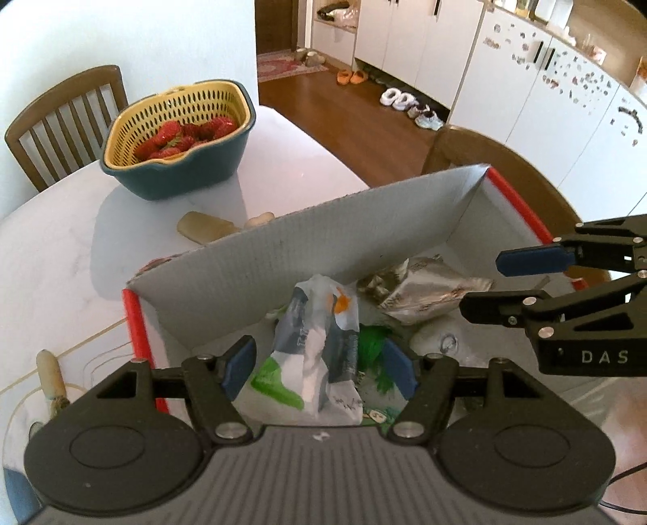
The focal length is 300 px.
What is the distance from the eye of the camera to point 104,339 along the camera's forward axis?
8.70 inches

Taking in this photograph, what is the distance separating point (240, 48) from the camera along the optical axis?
2.694 ft

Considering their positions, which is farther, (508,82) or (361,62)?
(361,62)

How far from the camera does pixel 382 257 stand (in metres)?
0.254

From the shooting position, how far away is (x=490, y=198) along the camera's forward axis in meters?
0.221

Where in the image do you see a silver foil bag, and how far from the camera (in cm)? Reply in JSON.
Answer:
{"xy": [424, 291], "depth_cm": 22.6}

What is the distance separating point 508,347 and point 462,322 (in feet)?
0.168

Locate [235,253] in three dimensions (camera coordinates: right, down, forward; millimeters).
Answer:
(-48, -10, 162)

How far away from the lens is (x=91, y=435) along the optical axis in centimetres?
4.6

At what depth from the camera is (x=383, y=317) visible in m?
0.238

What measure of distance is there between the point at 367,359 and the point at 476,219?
15.7 cm

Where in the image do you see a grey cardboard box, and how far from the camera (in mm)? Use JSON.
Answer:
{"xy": [307, 246], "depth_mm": 192}

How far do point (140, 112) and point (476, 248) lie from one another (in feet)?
1.414

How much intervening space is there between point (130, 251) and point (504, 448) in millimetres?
334

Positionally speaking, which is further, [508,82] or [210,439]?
[508,82]

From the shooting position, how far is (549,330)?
0.106 metres

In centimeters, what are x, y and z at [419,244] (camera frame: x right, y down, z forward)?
(8.9, -2.4, 26.8)

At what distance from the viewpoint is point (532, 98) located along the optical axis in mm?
1095

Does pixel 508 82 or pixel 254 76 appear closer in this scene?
pixel 254 76
